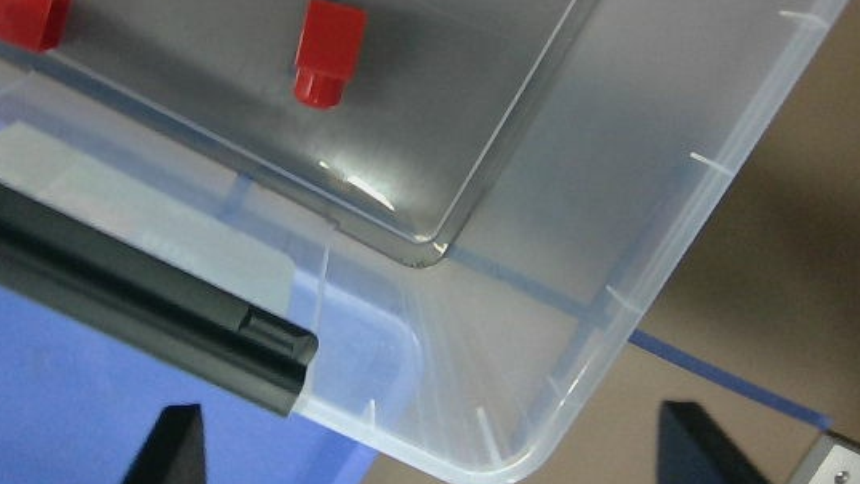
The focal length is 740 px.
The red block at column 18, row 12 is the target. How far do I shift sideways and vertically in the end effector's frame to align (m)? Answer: left: 0.195 and up: 0.101
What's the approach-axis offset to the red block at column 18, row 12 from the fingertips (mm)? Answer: 228
